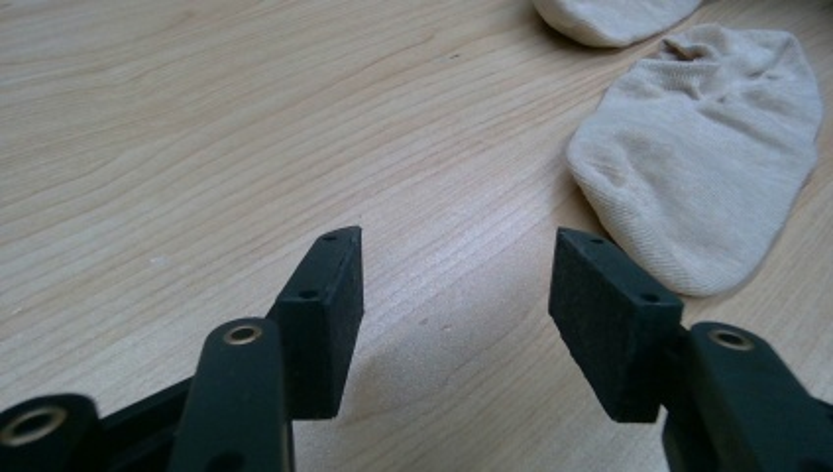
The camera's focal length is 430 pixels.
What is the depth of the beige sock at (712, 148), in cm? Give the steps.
True size ≈ 8.5 cm
Edges: (621, 78), (790, 207)
Size in the image = √((790 - 621)² + (207 - 78)²) = 213 px
Depth = focal length × true size / size in the image = 430 × 8.5 / 213 = 17.2 cm
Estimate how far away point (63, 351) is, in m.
0.118
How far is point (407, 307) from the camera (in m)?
0.131
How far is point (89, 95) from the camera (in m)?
0.184
